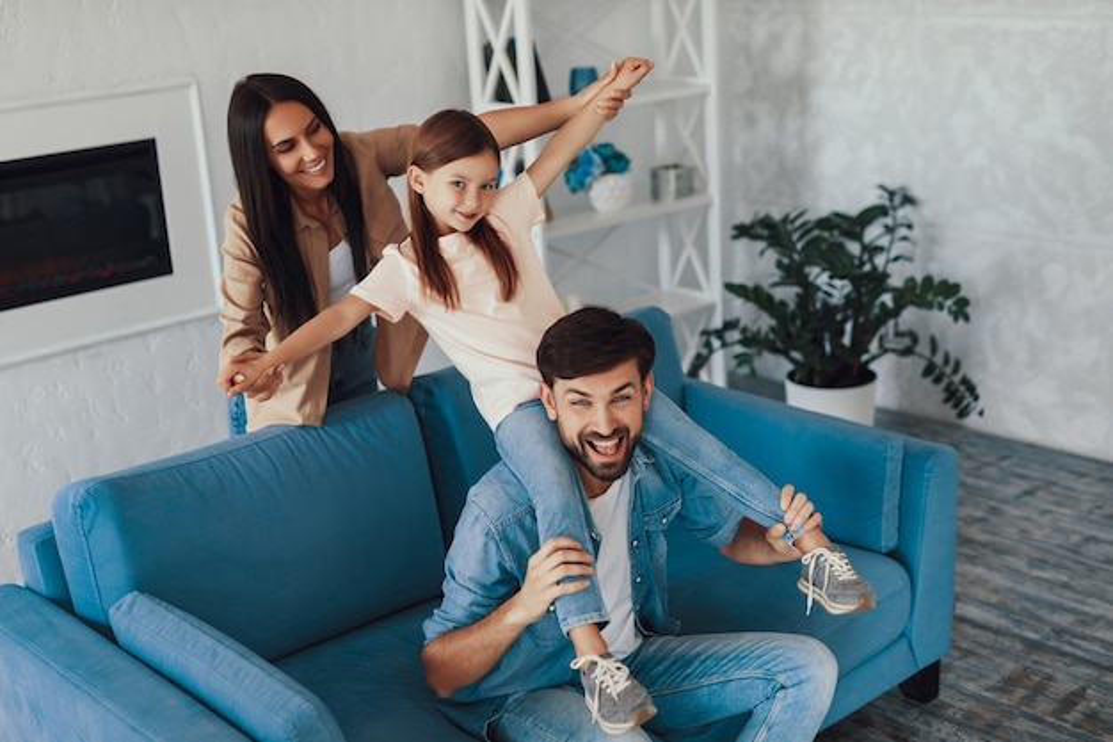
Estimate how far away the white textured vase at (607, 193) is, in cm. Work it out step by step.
Edges: (587, 193), (633, 193)
Actual span ~ 14.7 cm
Span in pixels = 633 - 587 = 46 px
Focal length ~ 1420 px
Distance = focal length * actual span / span in pixels = 1420 * 14.7 / 46 = 453.8 cm
